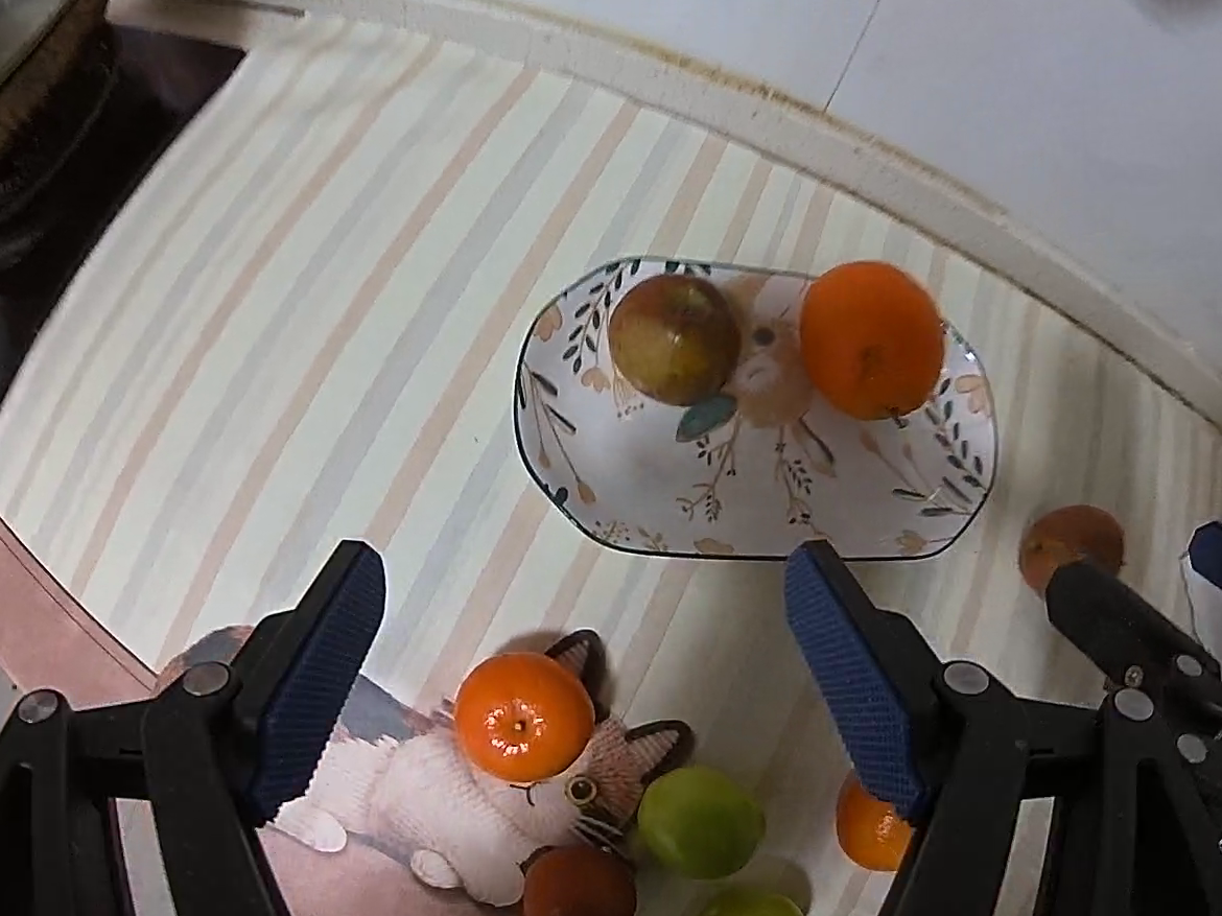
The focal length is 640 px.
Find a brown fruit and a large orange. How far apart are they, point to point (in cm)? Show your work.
Brown fruit: at (672, 332), depth ≈ 29.1 cm
Large orange: at (869, 328), depth ≈ 28.4 cm
Difference across the image ≈ 9.6 cm
Depth difference = 29.1 − 28.4 = 0.7 cm
Total distance = √(difference across the image² + depth difference²) = √(9.6² + 0.7²) = 9.6 cm
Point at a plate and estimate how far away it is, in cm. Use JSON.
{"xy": [759, 469], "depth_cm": 32.8}
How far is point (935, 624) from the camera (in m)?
0.306
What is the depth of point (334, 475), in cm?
32.3
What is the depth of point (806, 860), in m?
0.257
